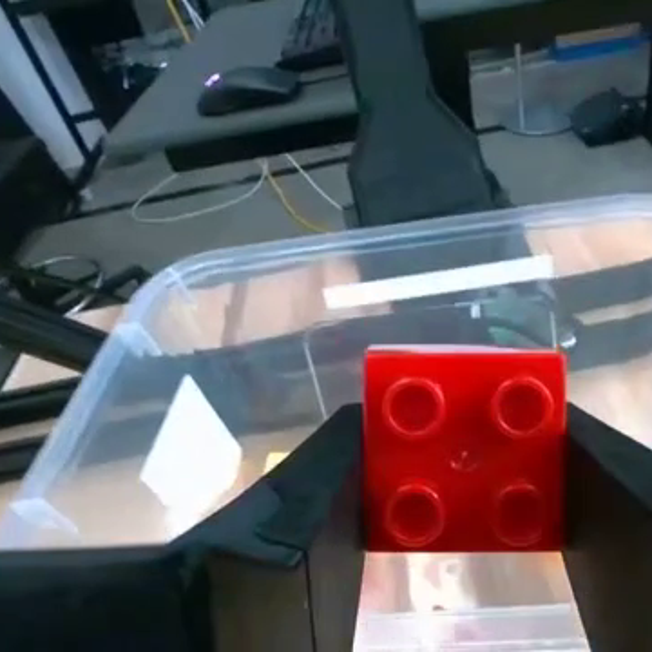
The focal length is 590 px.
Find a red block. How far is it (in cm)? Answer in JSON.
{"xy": [464, 446], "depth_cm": 9.1}
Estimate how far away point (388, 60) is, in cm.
29.5
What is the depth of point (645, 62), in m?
2.963
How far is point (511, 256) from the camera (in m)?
0.267
